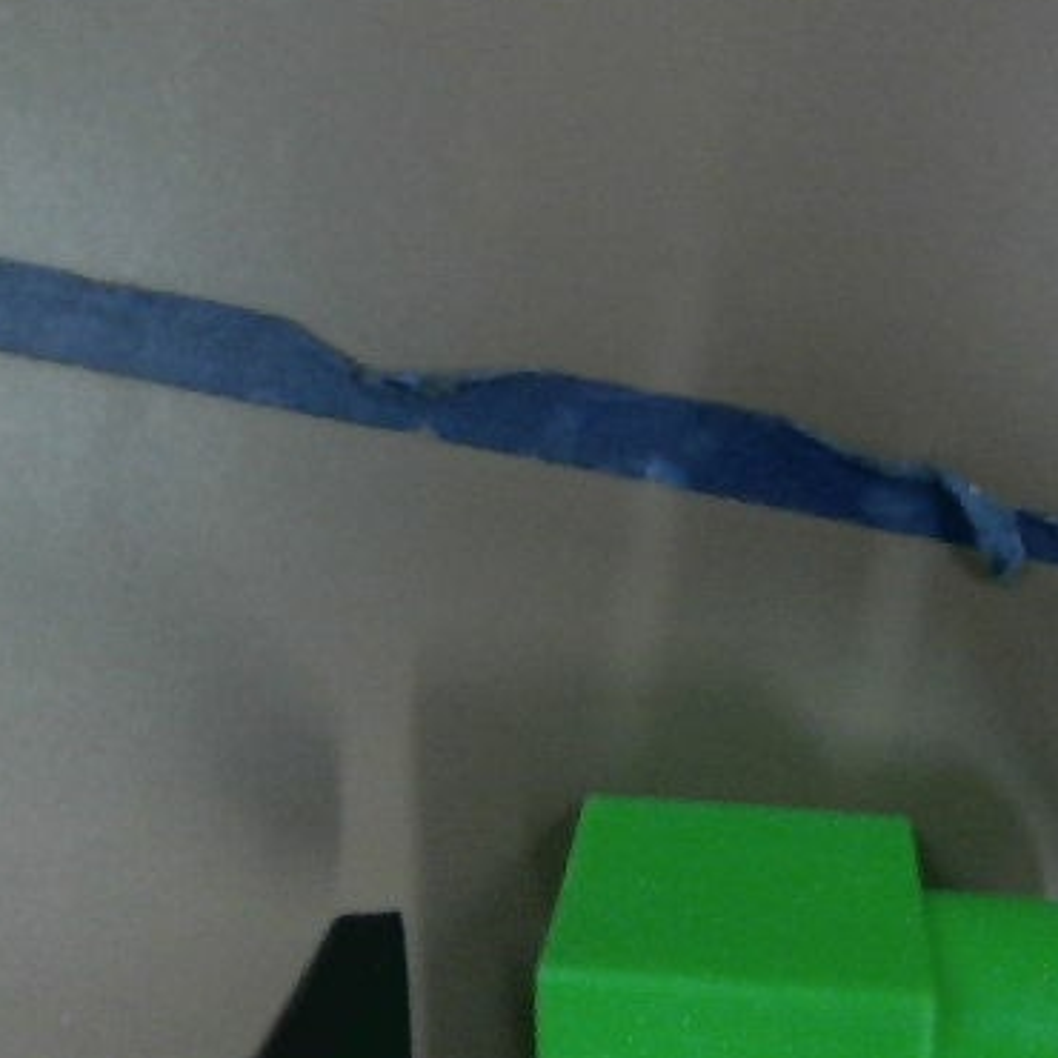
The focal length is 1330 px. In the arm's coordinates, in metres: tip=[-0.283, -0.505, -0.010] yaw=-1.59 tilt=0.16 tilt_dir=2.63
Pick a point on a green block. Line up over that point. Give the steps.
Green block: at (753, 976)
Spot straight below the gripper: (804, 939)
Error right in the image ≈ -0.004 m
Error up in the image ≈ 0.019 m (as if seen from straight overhead; perspective puts the point's pixel below the landing spot)
Image right, in the arm's axes = (cos(yaw), sin(yaw)) = (cos(-1.59), sin(-1.59)) = (-0.019, -1.000)
Image up, in the arm's axes = (-sin(yaw), cos(yaw)) = (1.000, -0.019)
Move = error right × image right + error up × image up = -0.004 × (-0.019, -1.000) + 0.019 × (1.000, -0.019) = (0.019, 0.004) m
New position = tip + move = (-0.283, -0.505) + (0.019, 0.004) = (-0.264, -0.501) m
Distance to move = √(0.019² + 0.004²) = 0.019 m
Lined up to begin with (within 0.02 m)? 0.019 < 0.02, so yes
